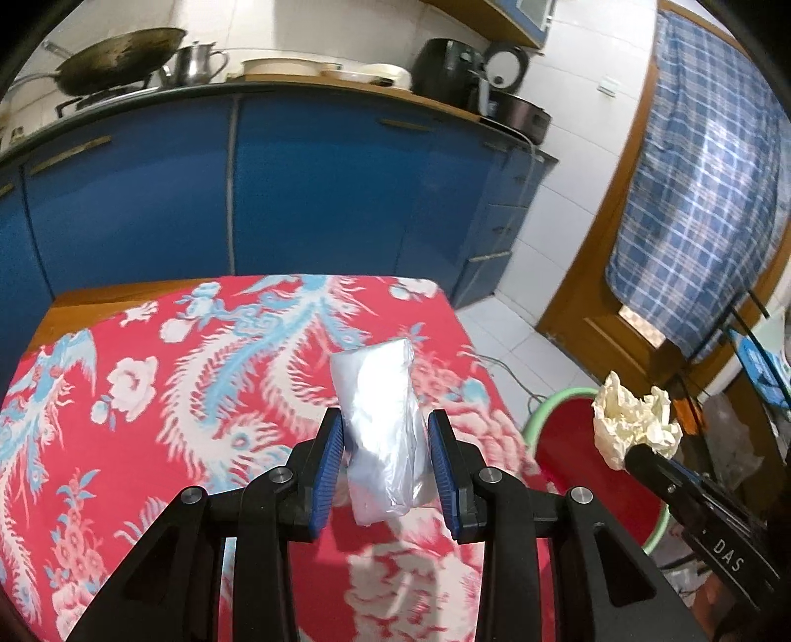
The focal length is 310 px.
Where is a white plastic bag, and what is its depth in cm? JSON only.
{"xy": [391, 478], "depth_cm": 10.4}
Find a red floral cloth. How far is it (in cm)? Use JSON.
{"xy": [201, 386], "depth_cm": 22.4}
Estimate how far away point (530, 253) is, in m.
1.31
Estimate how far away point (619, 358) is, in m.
1.11
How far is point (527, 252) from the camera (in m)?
1.32
